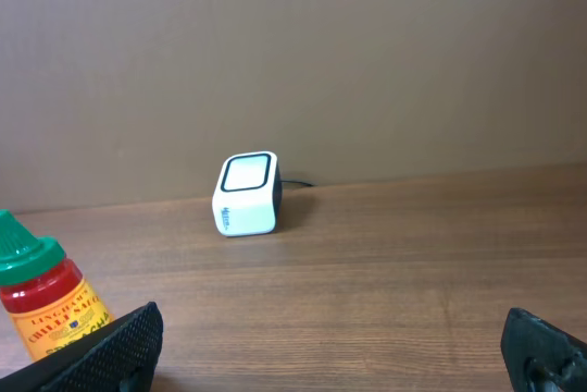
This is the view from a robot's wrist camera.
Aligning the TCP with the bottle located at (57,309) requires a shift to the left.
The bottle located at (57,309) is at a depth of 23.4cm.
